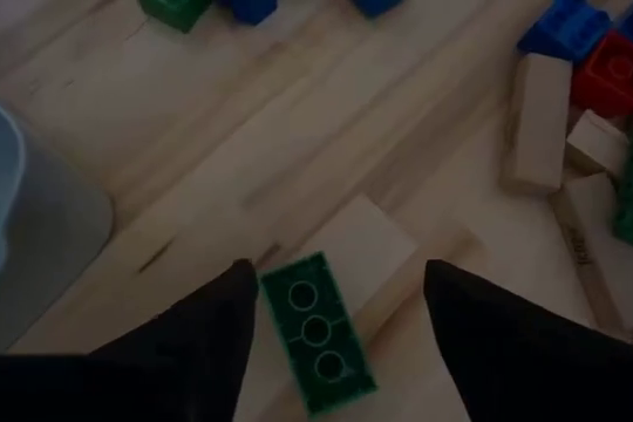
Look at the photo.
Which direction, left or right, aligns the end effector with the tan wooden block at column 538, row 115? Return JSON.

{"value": "right"}

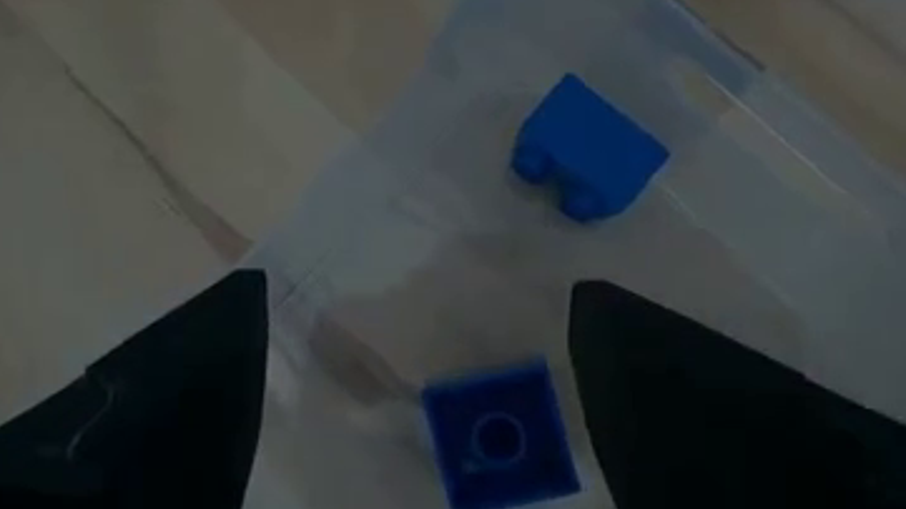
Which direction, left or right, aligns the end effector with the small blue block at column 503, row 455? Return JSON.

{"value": "right"}

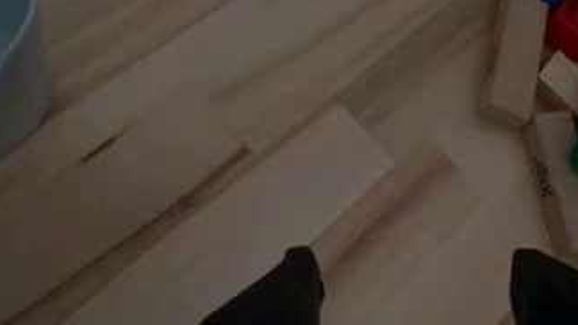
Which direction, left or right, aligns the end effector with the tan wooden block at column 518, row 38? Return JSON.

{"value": "right"}

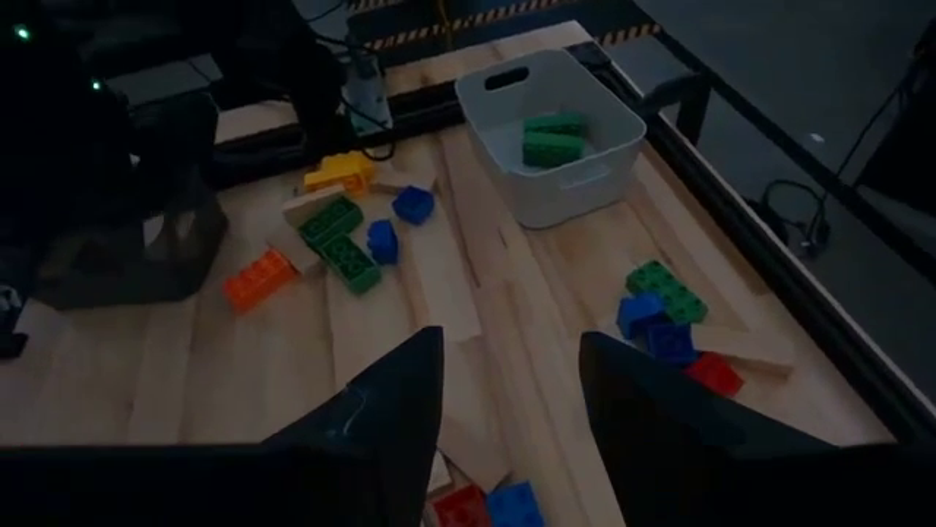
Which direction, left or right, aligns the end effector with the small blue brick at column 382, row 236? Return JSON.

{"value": "left"}

